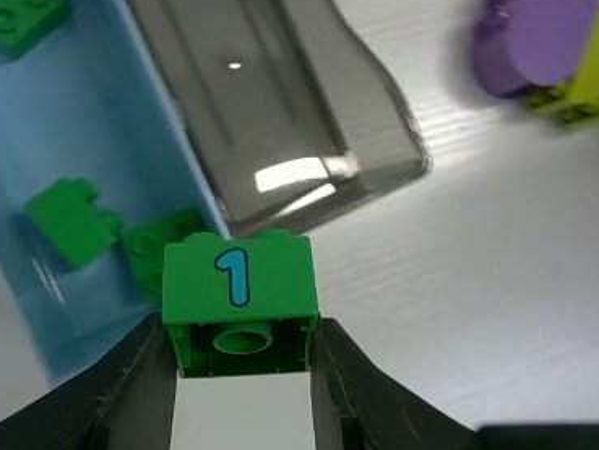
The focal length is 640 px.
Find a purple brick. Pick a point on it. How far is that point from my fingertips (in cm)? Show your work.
Where the fingertips would meet: pixel (243, 329), depth ≈ 14.9 cm
Purple brick: pixel (534, 25), depth ≈ 27.7 cm
Forward = object depth − fingertip depth = 27.7 − 14.9 = 12.8 cm
Right of the fingertips ≈ 12.2 cm
Down from the fingertips ≈ -11.7 cm
Distance = √(forward² + right² + down²) = √(12.8² + 12.2² + (-11.7)²) = 21.2 cm
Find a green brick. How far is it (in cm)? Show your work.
Position in the image: (231, 328)
Edges: (162, 306), (316, 300)
Apparent size = √((316 − 162)² + (306 − 300)²) = 154 px
Physical size ≈ 3.2 cm
Depth = focal length × physical size ÷ apparent size = 640 × 3.2 ÷ 154 = 13.3 cm
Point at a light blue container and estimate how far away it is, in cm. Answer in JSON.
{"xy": [80, 109], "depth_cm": 27.0}
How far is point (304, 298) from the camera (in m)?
0.131
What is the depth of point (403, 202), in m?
0.300
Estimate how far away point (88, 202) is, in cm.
25.0
